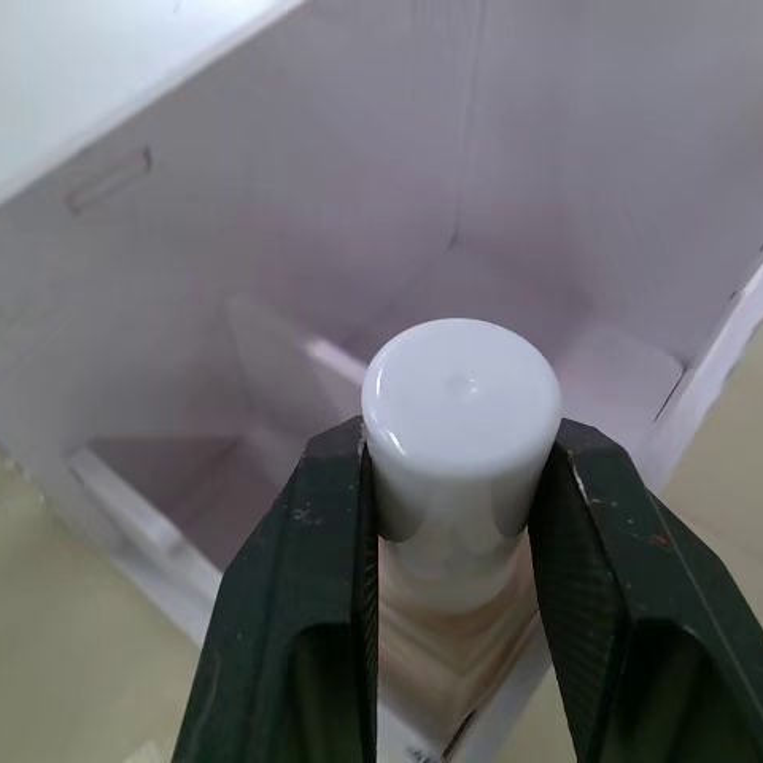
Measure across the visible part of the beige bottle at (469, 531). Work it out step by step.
True size: about 5.9 cm
Endpoints: (456, 320), (480, 702)
Size in the image = sqrt((480 - 456)^2 + (702 - 320)^2) = 383 px
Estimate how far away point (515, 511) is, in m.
0.083
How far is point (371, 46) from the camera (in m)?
0.161
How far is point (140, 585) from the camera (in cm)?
18.2
